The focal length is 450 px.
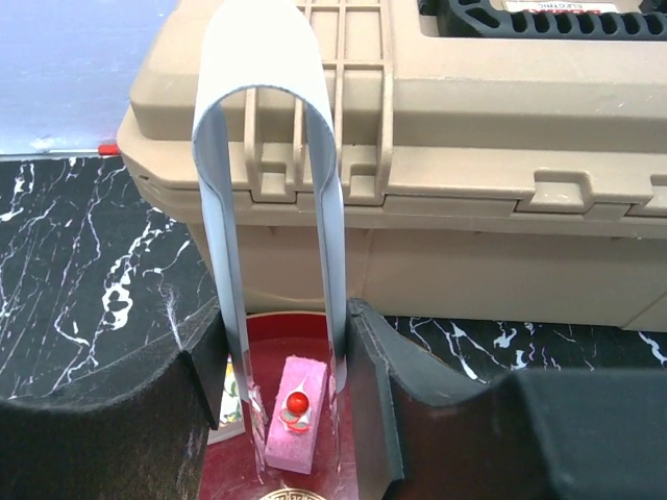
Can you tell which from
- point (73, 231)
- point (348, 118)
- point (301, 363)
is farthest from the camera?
point (73, 231)

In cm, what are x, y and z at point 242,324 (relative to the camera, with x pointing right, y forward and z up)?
(-2.5, 12.3, -2.0)

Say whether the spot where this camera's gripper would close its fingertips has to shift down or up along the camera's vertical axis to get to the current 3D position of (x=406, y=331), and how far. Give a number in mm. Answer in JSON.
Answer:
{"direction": "down", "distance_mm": 45}

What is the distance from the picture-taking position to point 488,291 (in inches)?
12.20

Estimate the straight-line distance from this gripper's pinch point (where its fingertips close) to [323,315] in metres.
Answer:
0.19

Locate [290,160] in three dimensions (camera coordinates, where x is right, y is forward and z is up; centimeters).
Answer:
(-1.9, 19.4, 3.8)

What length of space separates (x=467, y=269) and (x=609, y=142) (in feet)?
0.37

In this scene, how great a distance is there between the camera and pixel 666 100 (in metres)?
0.19

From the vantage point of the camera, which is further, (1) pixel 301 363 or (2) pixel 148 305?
(2) pixel 148 305

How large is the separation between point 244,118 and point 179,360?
12.7 cm

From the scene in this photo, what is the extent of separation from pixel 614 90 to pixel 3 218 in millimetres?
484

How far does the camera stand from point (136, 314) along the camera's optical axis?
35.7cm

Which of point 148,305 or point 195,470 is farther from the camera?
point 148,305

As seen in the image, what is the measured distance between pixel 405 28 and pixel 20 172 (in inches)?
16.89

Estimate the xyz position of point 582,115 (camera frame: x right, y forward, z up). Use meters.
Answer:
(0.101, 0.188, 0.055)

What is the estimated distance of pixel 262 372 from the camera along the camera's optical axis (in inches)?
12.93

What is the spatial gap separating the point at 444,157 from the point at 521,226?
51 mm

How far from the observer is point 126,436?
2.28 inches

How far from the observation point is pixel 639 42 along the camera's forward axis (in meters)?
0.20

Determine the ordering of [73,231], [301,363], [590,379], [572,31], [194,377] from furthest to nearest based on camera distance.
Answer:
1. [73,231]
2. [301,363]
3. [572,31]
4. [194,377]
5. [590,379]

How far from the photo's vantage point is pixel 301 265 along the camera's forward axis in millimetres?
284

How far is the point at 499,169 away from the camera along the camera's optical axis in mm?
197

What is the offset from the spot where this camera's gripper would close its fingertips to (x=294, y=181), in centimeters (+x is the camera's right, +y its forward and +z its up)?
(-0.1, 4.5, 4.8)

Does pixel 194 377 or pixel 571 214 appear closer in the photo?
pixel 194 377

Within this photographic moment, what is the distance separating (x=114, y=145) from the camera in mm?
474

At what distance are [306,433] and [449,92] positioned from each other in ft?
0.67

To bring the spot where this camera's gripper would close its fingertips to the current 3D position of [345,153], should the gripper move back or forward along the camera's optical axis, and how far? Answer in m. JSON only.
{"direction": "forward", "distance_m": 0.048}
